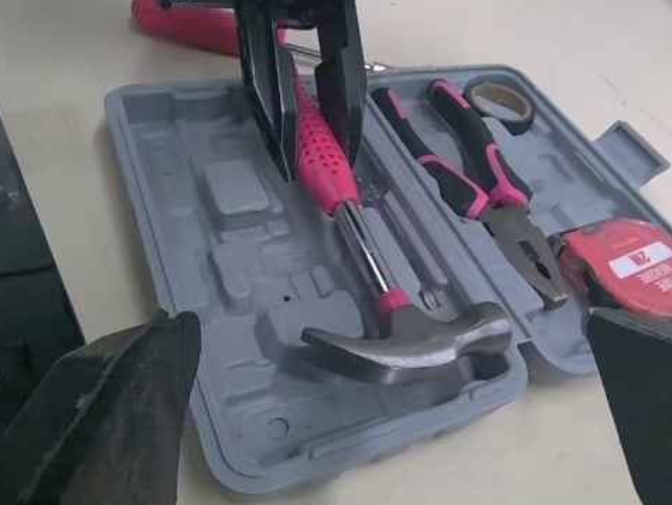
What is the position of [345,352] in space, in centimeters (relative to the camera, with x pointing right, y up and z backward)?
(0.3, -3.2, -17.5)

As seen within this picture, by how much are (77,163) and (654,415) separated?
250 millimetres

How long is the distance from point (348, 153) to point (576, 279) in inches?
4.72

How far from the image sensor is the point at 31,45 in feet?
1.01

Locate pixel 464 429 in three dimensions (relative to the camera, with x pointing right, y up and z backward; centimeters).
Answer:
(4.9, -6.7, -20.6)

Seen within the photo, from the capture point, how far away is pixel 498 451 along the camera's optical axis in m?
0.20

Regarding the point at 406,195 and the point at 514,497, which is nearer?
the point at 514,497

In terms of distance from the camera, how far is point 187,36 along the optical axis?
325 mm

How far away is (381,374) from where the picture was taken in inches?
6.99

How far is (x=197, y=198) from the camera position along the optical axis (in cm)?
24.5

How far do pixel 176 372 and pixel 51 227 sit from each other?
170 millimetres

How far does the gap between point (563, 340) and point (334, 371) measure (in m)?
0.11

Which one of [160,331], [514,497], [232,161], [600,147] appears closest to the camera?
[160,331]

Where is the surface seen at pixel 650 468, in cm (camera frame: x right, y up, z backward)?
(4.6, -3.2, -7.7)

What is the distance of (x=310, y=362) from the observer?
0.20 meters

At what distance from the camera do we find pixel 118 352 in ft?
0.24

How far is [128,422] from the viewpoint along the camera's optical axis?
0.219ft

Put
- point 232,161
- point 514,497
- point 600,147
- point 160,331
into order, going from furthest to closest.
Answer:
1. point 600,147
2. point 232,161
3. point 514,497
4. point 160,331

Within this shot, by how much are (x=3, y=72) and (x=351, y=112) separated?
18.3 centimetres

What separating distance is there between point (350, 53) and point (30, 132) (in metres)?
0.15

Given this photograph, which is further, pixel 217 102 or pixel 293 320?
pixel 217 102

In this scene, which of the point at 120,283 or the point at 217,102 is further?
the point at 217,102

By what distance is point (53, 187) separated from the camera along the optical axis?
24.3 cm
